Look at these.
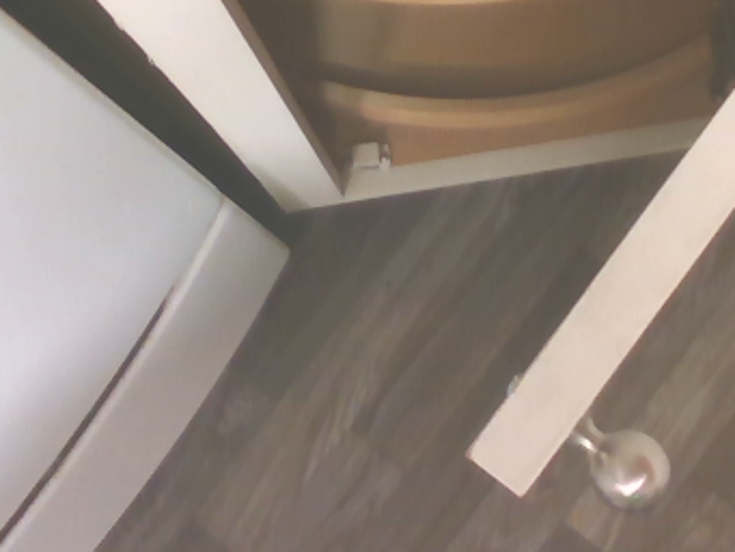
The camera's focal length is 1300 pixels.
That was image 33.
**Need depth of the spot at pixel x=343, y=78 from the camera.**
~1052 mm

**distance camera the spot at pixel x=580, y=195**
~1147 mm

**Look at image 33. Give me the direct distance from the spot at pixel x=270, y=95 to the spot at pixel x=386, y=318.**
~425 mm

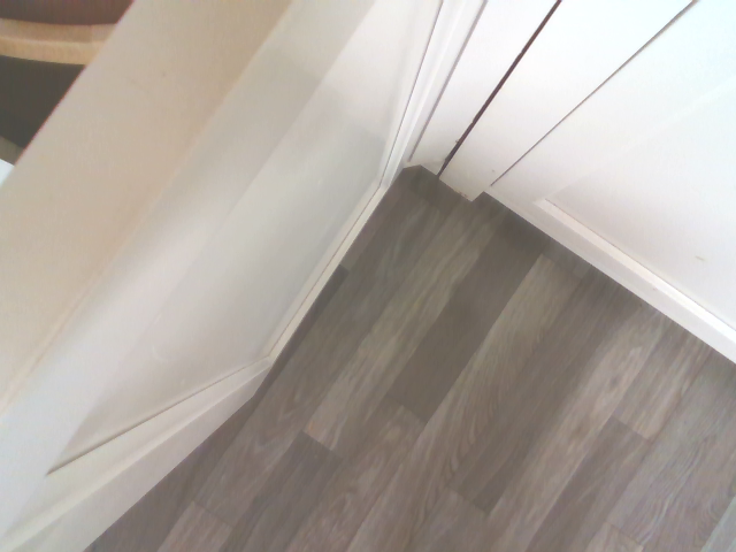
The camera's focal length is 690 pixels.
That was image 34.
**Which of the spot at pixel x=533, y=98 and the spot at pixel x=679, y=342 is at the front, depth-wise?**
the spot at pixel x=533, y=98

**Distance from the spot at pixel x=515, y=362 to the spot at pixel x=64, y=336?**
~839 mm

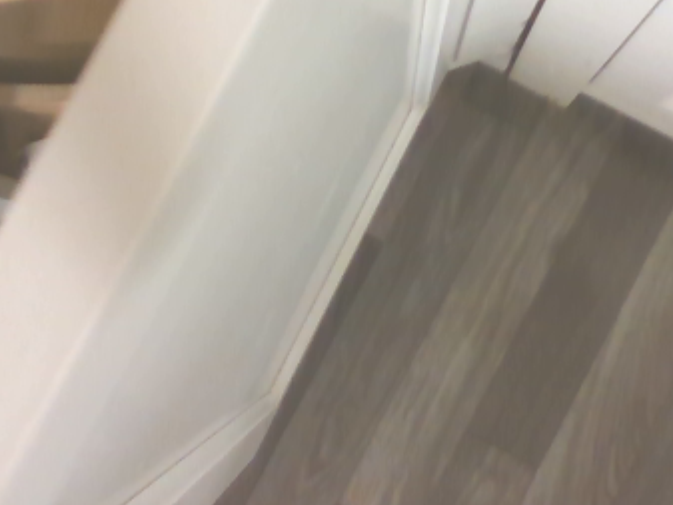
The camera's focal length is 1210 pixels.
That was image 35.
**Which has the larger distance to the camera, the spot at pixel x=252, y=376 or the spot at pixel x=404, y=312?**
the spot at pixel x=404, y=312

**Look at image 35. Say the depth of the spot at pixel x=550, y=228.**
~967 mm

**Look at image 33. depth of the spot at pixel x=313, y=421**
~1148 mm

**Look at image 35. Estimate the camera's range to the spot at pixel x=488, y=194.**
~970 mm

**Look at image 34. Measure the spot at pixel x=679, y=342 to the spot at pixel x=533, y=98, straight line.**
~505 mm

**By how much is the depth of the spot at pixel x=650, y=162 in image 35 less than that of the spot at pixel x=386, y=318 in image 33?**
185 mm

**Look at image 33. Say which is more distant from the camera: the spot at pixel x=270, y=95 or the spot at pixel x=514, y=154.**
the spot at pixel x=514, y=154

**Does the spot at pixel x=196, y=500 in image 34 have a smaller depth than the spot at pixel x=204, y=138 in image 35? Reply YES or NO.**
NO

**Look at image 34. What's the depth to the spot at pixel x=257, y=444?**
~883 mm

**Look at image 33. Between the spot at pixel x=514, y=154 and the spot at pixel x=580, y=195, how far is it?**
~87 mm

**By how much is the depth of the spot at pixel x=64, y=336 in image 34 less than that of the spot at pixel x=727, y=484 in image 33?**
1012 mm

